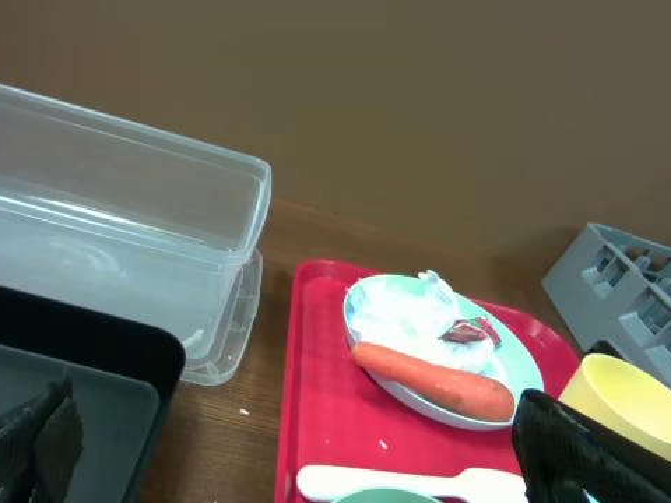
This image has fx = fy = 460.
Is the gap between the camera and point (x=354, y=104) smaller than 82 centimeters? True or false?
True
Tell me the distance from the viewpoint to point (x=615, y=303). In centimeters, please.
51.2 centimeters
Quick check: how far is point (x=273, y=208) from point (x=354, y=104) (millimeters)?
165 millimeters
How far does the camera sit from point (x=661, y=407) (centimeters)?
32.6 centimeters
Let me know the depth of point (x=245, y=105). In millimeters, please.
560 millimeters
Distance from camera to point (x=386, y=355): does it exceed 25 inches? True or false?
False
